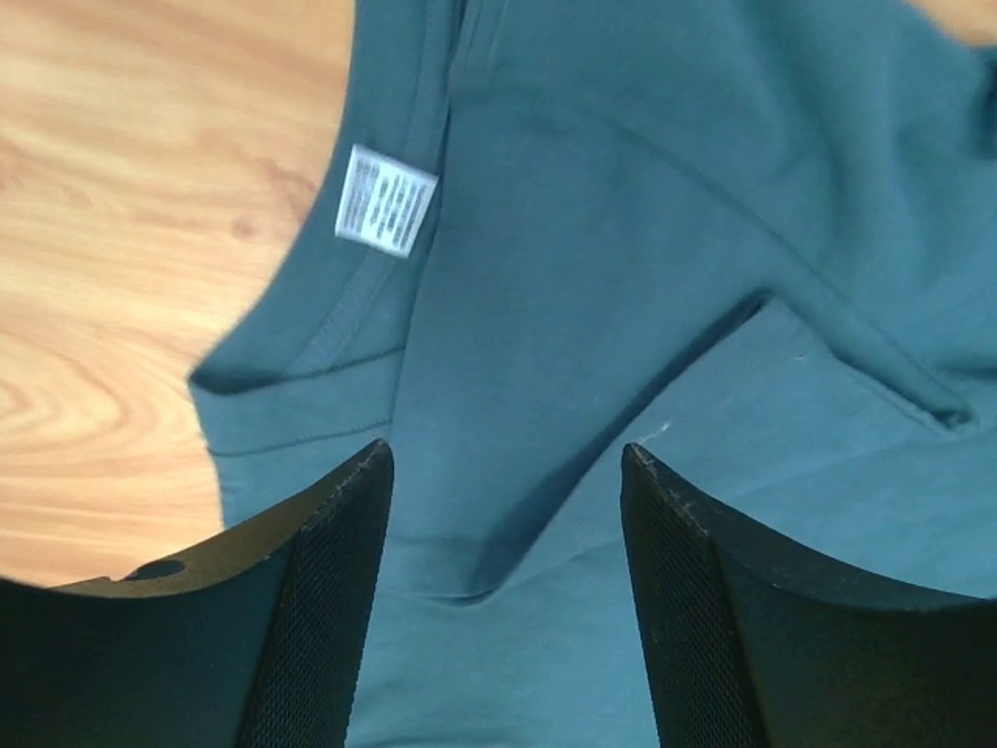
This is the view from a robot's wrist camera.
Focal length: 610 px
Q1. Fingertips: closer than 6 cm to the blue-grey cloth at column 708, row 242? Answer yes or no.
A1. no

